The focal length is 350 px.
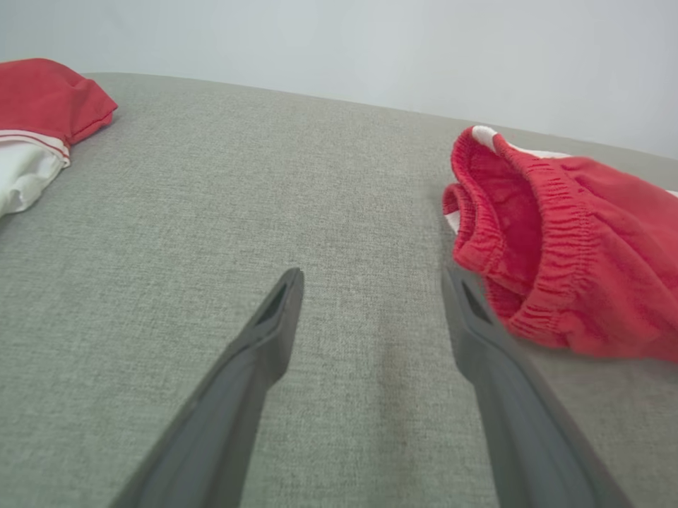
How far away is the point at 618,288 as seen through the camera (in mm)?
134

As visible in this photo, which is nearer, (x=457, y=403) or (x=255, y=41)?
(x=457, y=403)

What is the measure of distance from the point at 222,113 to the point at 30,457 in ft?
0.883

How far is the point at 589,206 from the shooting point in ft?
0.471

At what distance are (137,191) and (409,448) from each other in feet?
0.678

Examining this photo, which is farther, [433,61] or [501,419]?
[433,61]

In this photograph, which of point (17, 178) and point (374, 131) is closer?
point (17, 178)

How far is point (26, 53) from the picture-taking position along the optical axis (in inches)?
20.99

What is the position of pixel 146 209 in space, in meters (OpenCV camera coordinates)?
(-0.110, -0.026, 0.204)

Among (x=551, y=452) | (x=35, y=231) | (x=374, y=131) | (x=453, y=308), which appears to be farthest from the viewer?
(x=374, y=131)

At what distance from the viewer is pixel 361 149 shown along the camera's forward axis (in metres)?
0.280

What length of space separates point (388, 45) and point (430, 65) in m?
0.069

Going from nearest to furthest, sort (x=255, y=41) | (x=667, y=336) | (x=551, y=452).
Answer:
(x=551, y=452) → (x=667, y=336) → (x=255, y=41)

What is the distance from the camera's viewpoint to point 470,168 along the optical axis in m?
0.200

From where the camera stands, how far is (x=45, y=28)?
51.2 cm

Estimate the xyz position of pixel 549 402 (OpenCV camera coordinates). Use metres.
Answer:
(0.040, 0.029, 0.060)

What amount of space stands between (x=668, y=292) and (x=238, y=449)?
6.77 inches

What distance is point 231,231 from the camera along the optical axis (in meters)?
0.196

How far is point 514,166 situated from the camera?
0.532 feet

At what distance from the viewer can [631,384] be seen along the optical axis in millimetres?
151

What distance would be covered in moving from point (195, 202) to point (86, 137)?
0.118m

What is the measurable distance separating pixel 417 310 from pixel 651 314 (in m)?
0.103

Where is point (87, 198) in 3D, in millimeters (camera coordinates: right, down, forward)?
(-146, -32, 207)
